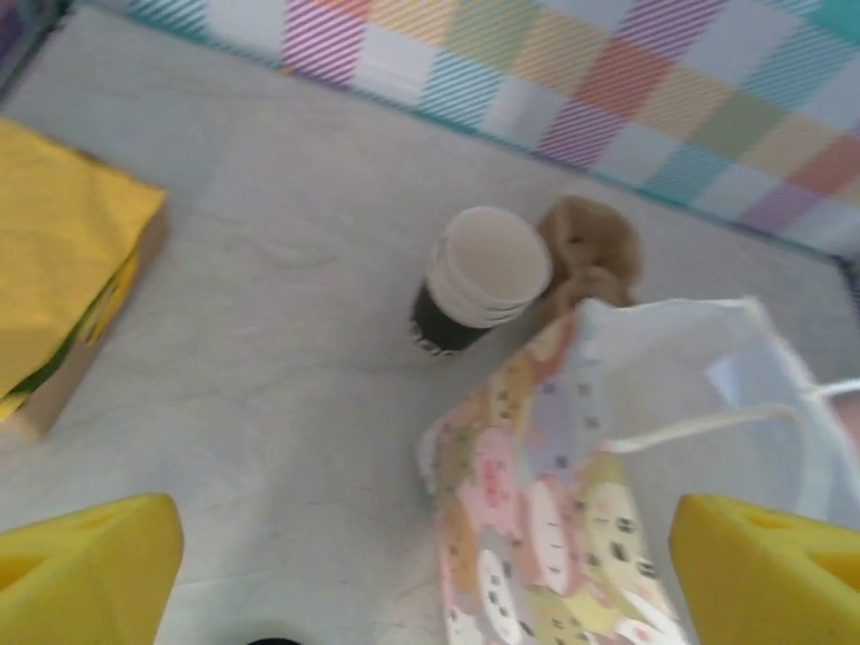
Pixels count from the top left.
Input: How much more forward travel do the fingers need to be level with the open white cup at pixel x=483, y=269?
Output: 306 millimetres forward.
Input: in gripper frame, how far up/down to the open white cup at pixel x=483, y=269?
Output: The gripper should go 64 millimetres down.
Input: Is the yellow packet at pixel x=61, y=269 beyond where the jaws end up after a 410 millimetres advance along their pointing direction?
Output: Nope.
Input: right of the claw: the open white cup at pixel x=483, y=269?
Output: Yep.
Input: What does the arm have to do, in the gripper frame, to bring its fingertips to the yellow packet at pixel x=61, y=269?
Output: Move 262 millimetres left, 58 millimetres down and 291 millimetres forward.
